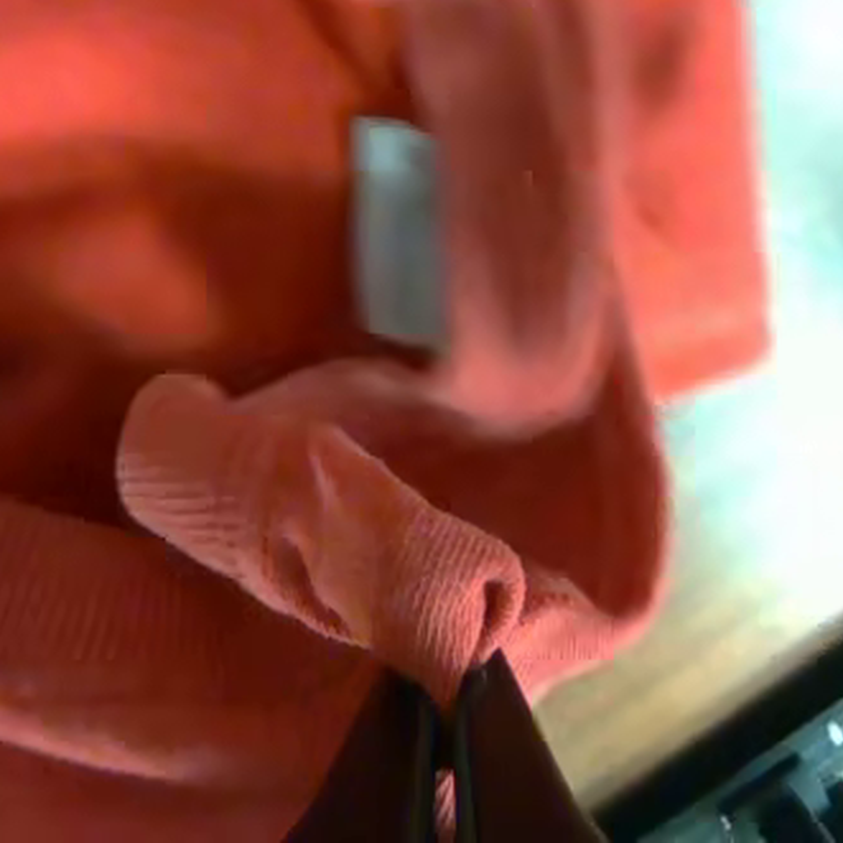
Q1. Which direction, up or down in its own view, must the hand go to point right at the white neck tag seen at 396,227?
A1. up

